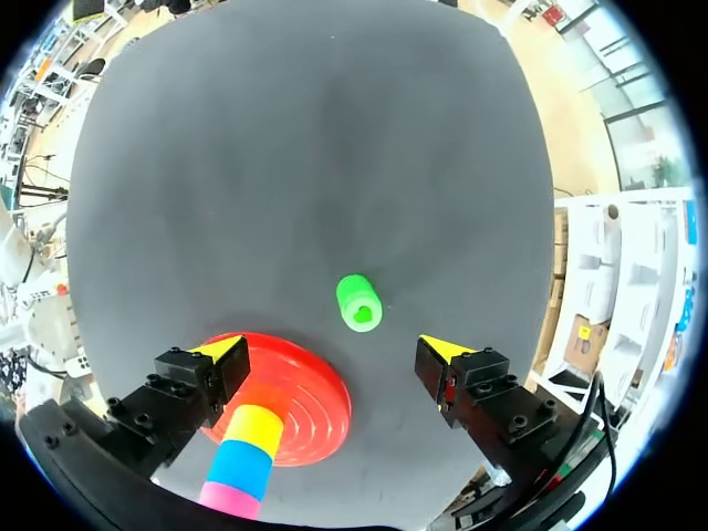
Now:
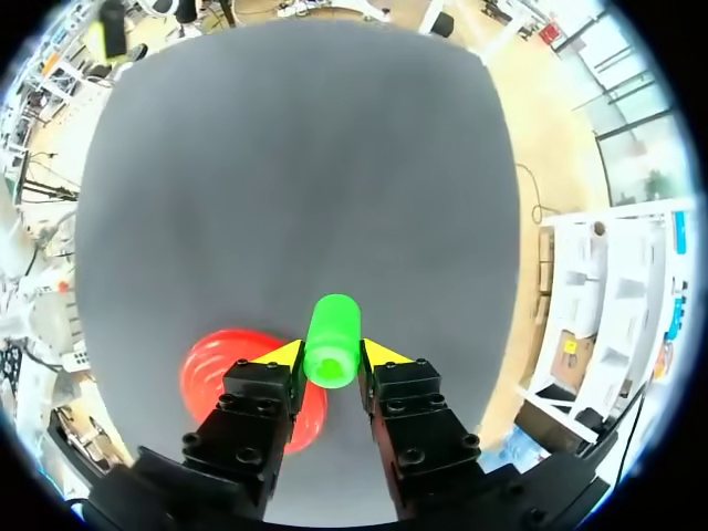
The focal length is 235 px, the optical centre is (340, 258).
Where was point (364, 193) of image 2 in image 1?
[388, 166]
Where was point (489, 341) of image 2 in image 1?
[522, 332]
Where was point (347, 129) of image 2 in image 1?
[364, 95]
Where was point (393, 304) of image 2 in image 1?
[425, 296]
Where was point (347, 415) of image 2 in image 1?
[372, 420]
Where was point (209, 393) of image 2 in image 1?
hidden
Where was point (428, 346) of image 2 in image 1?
[462, 342]
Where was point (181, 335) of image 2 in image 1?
[182, 340]
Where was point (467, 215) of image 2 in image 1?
[501, 192]
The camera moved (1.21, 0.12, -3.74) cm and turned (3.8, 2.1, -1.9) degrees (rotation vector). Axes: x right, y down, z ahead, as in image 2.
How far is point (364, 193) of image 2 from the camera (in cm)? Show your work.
Same point in image 1: (388, 166)
Lens distortion: too large to triangulate
Estimated depth ≈ 22.4 cm
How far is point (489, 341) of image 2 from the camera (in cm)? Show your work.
Same point in image 1: (522, 332)
Lens distortion: too large to triangulate
Estimated depth ≈ 23.7 cm
